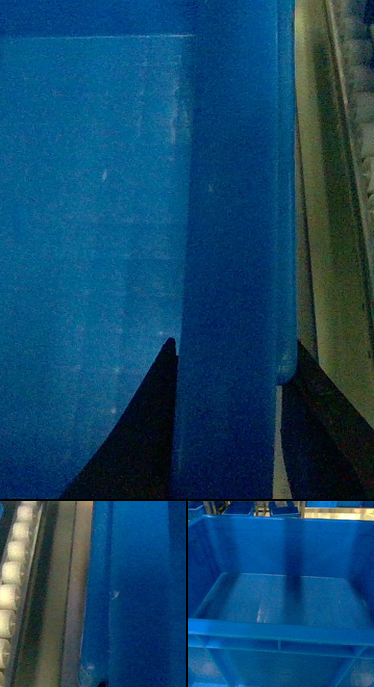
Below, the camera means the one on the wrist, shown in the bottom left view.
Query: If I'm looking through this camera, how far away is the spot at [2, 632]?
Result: 35.5 cm
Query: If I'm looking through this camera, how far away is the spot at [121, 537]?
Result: 8.9 cm
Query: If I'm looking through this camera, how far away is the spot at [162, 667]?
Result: 7.4 cm
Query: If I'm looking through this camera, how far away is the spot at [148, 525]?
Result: 9.1 cm
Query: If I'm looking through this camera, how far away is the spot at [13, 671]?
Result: 35.1 cm
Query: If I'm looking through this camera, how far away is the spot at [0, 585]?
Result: 39.4 cm
